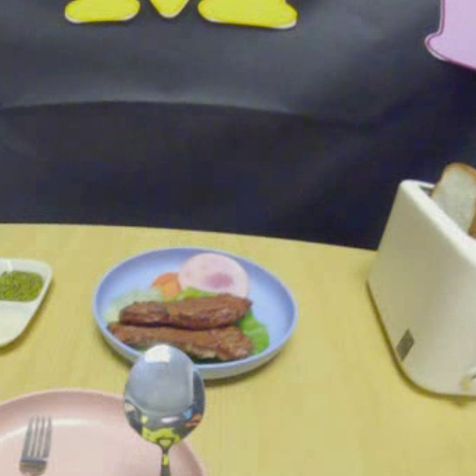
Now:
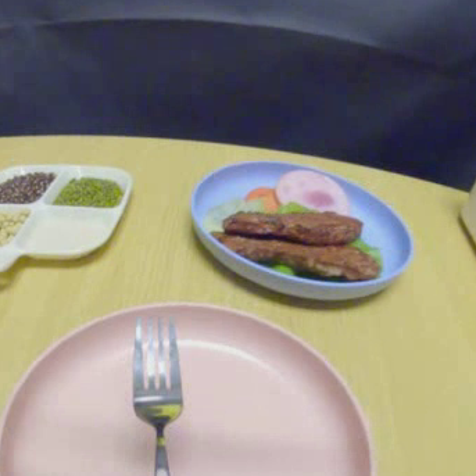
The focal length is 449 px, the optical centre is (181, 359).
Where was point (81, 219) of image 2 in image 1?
[4, 313]
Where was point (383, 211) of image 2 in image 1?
[276, 287]
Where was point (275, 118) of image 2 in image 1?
[196, 196]
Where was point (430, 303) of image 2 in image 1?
[315, 371]
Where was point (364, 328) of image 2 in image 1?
[240, 402]
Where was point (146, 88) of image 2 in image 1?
[77, 174]
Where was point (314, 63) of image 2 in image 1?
[230, 139]
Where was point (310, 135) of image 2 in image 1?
[230, 210]
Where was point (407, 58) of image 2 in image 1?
[321, 123]
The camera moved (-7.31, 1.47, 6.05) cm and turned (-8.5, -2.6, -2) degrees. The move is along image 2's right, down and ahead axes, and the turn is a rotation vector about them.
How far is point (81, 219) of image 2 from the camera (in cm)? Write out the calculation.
In image 1: (4, 313)
Lens distortion: too large to triangulate
Depth ~ 36.9 cm
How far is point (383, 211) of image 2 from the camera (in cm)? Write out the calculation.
In image 1: (276, 287)
Lens distortion: too large to triangulate
Depth ~ 39.9 cm
